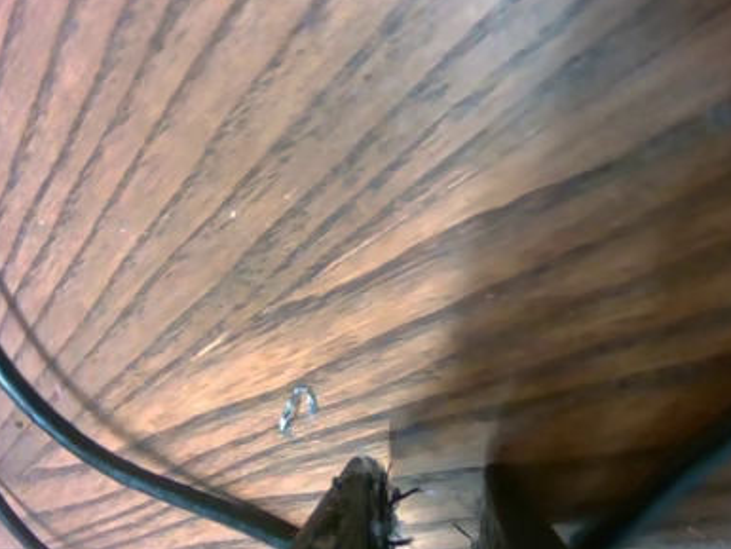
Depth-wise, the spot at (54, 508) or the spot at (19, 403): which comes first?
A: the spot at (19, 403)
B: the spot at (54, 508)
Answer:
A
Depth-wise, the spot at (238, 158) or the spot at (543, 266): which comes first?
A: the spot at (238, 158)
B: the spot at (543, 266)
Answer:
B
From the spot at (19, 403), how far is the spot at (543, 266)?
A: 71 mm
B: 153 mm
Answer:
B
